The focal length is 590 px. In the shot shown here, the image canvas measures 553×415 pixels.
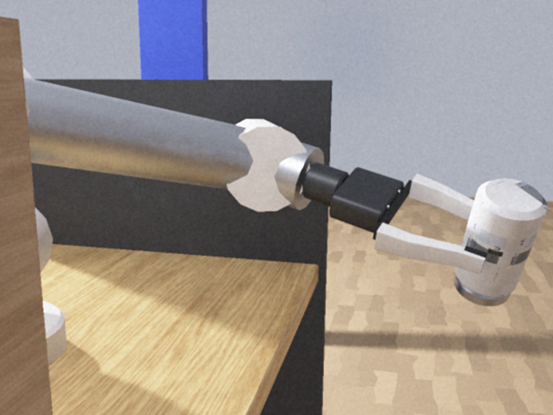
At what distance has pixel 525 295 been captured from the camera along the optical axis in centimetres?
250.6

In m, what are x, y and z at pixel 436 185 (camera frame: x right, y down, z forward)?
(0.187, -0.026, 0.700)

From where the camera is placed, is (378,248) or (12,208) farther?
(378,248)

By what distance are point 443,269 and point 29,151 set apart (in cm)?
275.5

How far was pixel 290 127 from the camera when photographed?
2.743ft

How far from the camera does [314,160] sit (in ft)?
2.355

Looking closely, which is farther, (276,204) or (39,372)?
(276,204)

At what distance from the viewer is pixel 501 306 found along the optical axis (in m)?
2.386

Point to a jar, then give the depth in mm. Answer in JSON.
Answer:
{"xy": [501, 237], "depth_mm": 593}

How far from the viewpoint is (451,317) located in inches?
89.52

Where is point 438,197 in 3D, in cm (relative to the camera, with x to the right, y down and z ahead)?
(19.0, -1.2, 69.9)

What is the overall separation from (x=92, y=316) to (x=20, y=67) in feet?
1.648

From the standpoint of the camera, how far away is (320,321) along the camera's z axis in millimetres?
889

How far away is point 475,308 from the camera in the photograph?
7.757 feet

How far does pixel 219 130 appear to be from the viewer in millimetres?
670

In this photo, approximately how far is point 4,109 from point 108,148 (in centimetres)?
37.0

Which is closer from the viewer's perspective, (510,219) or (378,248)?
(510,219)

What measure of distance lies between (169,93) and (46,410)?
665mm
